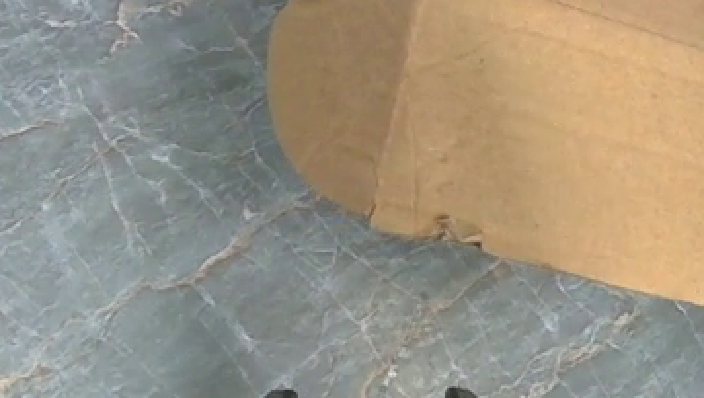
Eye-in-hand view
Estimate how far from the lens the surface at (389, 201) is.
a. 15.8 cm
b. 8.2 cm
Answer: a
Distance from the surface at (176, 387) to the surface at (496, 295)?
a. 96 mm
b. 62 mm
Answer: a
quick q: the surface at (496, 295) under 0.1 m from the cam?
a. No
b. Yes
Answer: a
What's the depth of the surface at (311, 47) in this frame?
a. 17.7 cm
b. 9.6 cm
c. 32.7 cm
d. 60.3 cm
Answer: a
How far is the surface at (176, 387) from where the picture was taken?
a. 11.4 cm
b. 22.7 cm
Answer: b
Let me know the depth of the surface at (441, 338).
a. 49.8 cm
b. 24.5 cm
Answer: b
